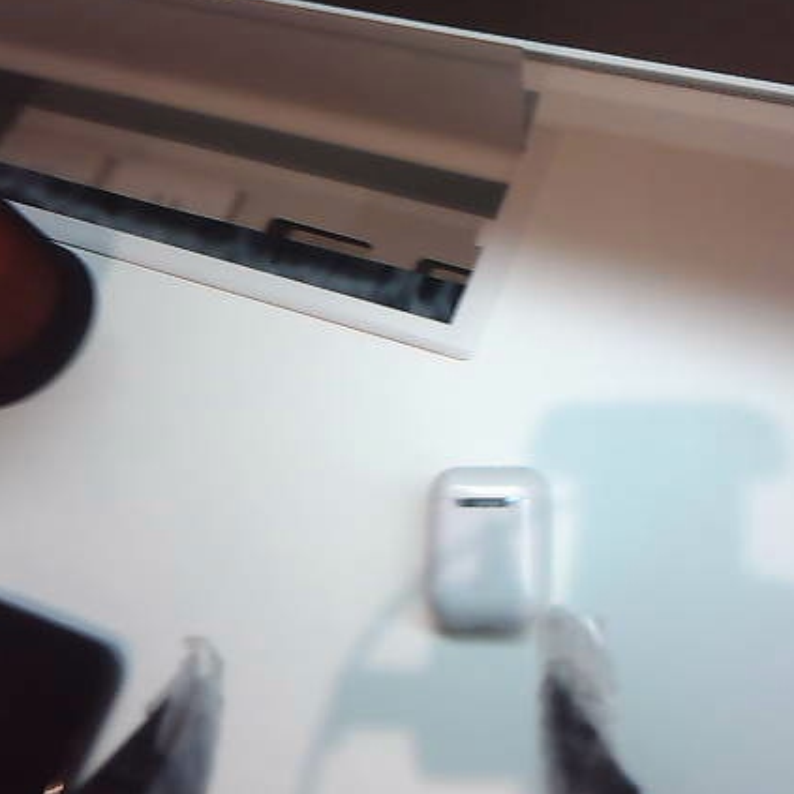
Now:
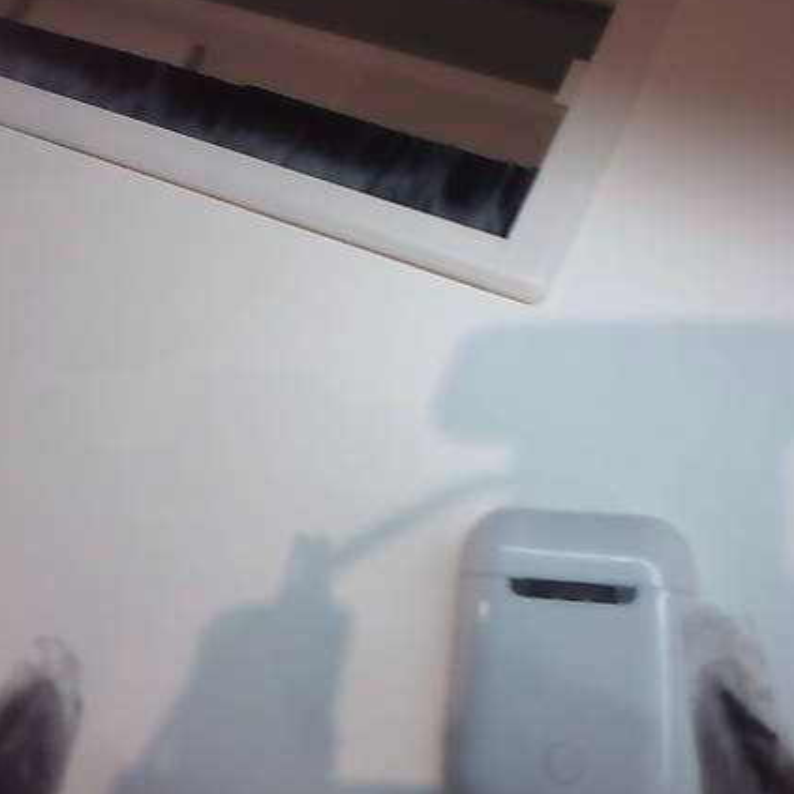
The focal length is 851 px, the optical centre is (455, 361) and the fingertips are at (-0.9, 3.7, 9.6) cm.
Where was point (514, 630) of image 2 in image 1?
[456, 523]
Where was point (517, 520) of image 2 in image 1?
[458, 472]
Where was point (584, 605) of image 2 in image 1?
[491, 509]
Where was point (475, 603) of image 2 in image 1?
[437, 512]
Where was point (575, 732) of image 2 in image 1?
[485, 569]
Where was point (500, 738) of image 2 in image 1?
[449, 574]
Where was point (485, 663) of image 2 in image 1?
[442, 540]
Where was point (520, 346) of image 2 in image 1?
[459, 383]
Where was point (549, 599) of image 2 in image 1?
[474, 507]
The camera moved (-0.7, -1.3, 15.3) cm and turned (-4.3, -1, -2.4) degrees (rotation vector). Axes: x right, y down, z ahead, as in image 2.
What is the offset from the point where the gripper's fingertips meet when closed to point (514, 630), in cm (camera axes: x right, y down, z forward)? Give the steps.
In image 1: (456, 523)
Lens distortion: small
Without the rotation = (456, 523) rotated by (4.3, 1, 2.4) degrees = (465, 458)
Disparity in y = 458 - 630 = -172 px
Pixels from centre = 458 - 361 = 97 px
Depth = (focal length * move down - pixels from centre * move ahead) / disparity = (851 * (-1.3) - 97 * 15.3) / (-172) = (-1106.3 - 1484.1) / (-172) = -2590.4 / (-172) = 15.1 cm
Right of the camera = (x - centre x) * depth / focal length = (514 - 455) * 15.1 / 851 = 1.0 cm
Down from the camera = (y - centre y) * depth / focal length = (630 - 361) * 15.1 / 851 = 4.8 cm
Offset = (right, down, depth) - fingertips = (1.0, 4.8, 15.1) - (-0.9, 3.7, 9.6) = (1.9, 1.1, 5.5) cm
Would the fingertips close on that exact spot? no
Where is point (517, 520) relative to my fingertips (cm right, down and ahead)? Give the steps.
In image 1: (458, 472)
Lens distortion: small
Without the rotation = (458, 472) rotated by (4.3, 1, 2.4) degrees = (469, 408)
Disparity in y = 408 - 520 = -112 px
Pixels from centre = 408 - 361 = 47 px
Depth = (focal length * move down - pixels from centre * move ahead) / disparity = (851 * (-1.3) - 47 * 15.3) / (-112) = (-1106.3 - 719.1) / (-112) = -1825.4 / (-112) = 16.3 cm
Right of the camera = (x - centre x) * depth / focal length = (517 - 455) * 16.3 / 851 = 1.2 cm
Down from the camera = (y - centre y) * depth / focal length = (520 - 361) * 16.3 / 851 = 3.0 cm
Offset = (right, down, depth) - fingertips = (1.2, 3.0, 16.3) - (-0.9, 3.7, 9.6) = (2.1, -0.7, 6.7) cm
Would the fingertips close on that exact spot? no
